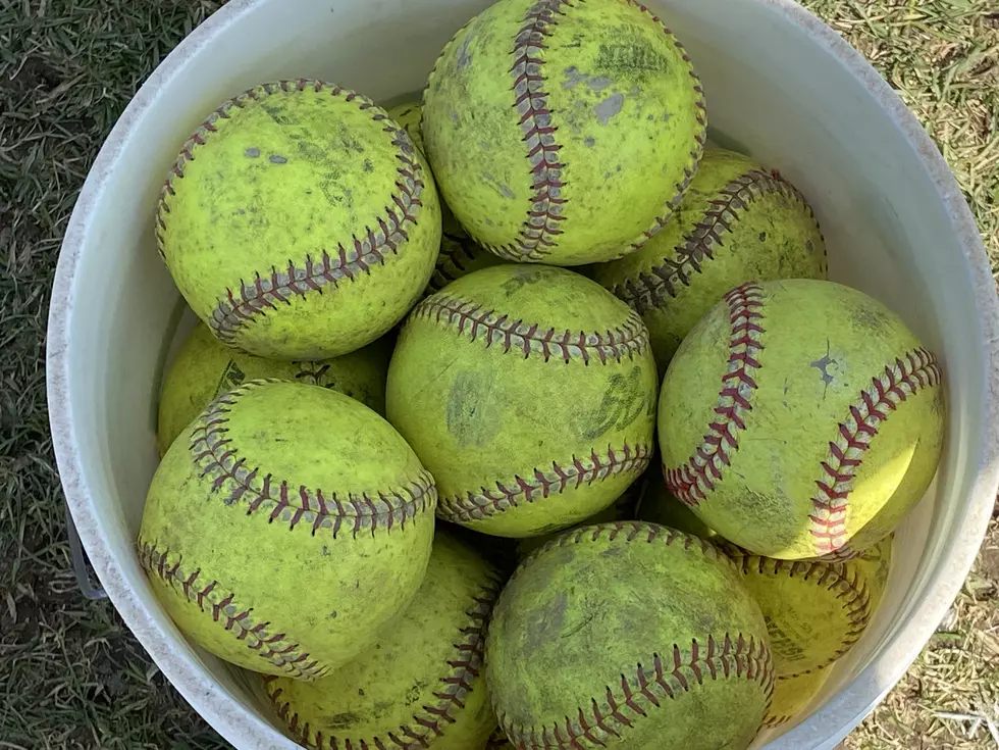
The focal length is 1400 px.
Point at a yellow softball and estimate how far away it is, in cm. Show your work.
Pixel: (286, 528)
Endpoints: (201, 644), (372, 411)
Apparent size = √((372 − 201)² + (644 − 411)²) = 289 px
Physical size ≈ 9.5 cm
Depth = focal length × physical size ÷ apparent size = 1400 × 9.5 ÷ 289 = 46.0 cm
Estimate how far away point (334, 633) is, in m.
0.46
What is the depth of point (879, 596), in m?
0.54
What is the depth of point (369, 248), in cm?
48.0
